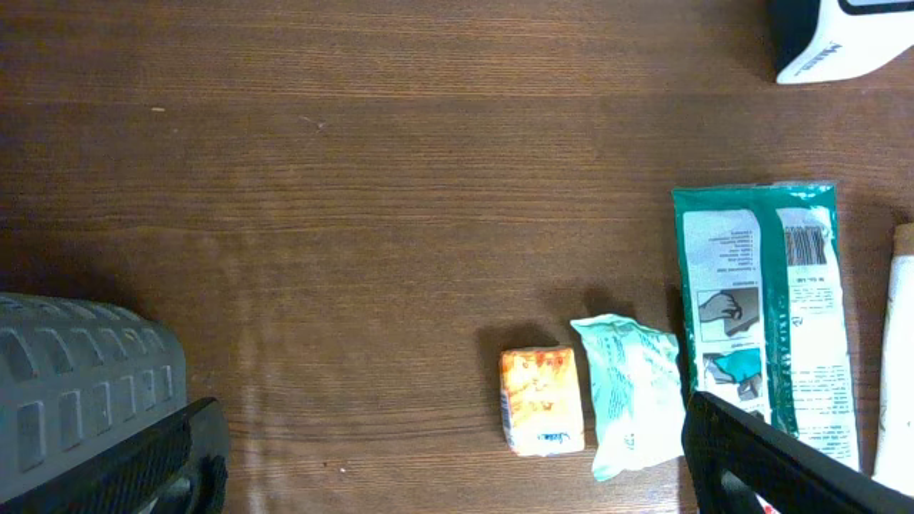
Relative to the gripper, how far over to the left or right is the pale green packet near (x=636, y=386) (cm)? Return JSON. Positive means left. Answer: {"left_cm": -12.3}
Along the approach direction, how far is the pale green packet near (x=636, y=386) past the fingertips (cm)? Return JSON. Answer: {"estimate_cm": 17.8}
